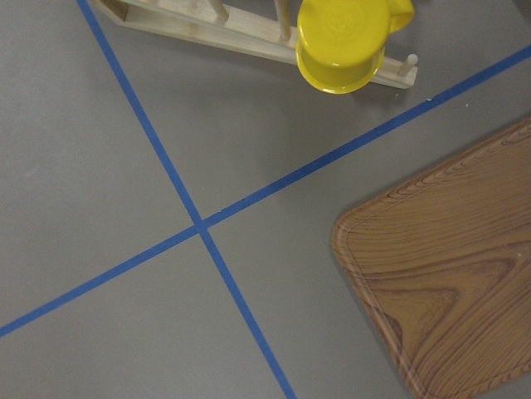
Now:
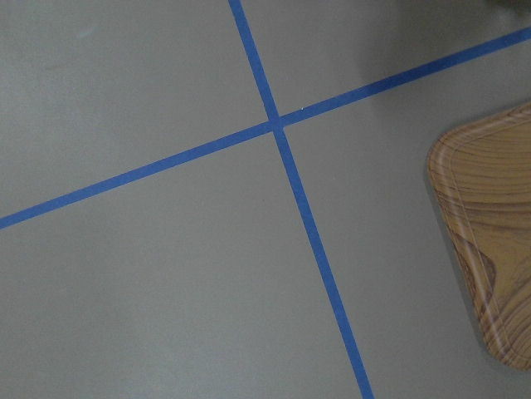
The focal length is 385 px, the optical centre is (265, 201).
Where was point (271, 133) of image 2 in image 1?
[198, 235]
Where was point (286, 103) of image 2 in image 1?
[206, 208]
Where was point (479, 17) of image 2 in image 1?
[353, 114]
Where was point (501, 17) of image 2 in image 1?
[371, 113]
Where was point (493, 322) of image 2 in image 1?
[408, 371]
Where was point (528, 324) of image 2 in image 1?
[436, 370]
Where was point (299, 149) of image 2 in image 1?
[223, 245]
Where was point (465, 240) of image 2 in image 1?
[372, 306]
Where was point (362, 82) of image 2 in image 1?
[266, 182]
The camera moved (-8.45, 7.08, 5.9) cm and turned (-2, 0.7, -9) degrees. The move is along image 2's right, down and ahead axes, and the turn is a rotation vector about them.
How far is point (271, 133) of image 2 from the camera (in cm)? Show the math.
In image 1: (198, 235)
Lens distortion: small
With the camera's turn undone = (198, 235) rotated by (2, -0.7, 9) degrees = (190, 210)
Parallax in x = 190 - 271 = -81 px
Pixels from centre = 190 - 265 = -75 px
Depth = (focal length * move right - pixels from centre * move ahead) / parallax = (385 * (-8.45) - (-75) * 5.9) / (-81) = (-3253.25 - (-442.5)) / (-81) = -2810.75 / (-81) = 34.7 cm
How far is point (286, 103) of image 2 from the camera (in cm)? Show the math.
In image 1: (206, 208)
Lens distortion: small
With the camera's turn undone = (206, 208) rotated by (2, -0.7, 9) degrees = (202, 185)
Parallax in x = 202 - 286 = -84 px
Pixels from centre = 202 - 265 = -63 px
Depth = (focal length * move right - pixels from centre * move ahead) / parallax = (385 * (-8.45) - (-63) * 5.9) / (-84) = (-3253.25 - (-371.7)) / (-84) = -2881.55 / (-84) = 34.3 cm
